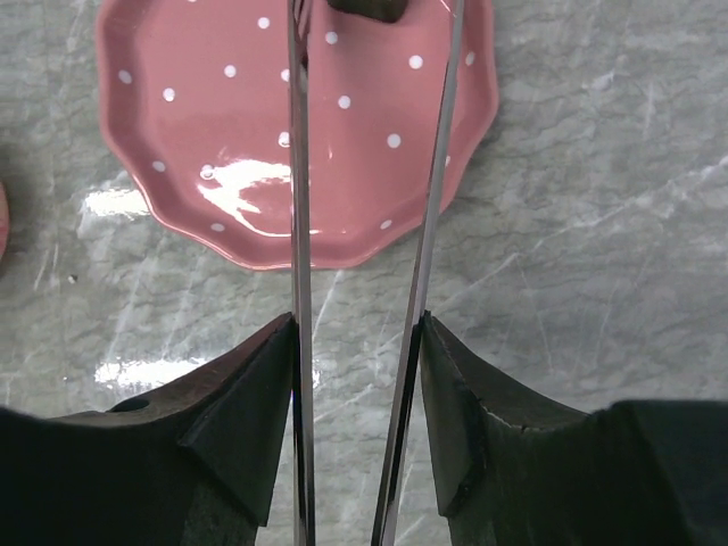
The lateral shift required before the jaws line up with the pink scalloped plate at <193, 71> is 88 millimetres left.
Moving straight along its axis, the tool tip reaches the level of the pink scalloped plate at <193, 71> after 144 millimetres.
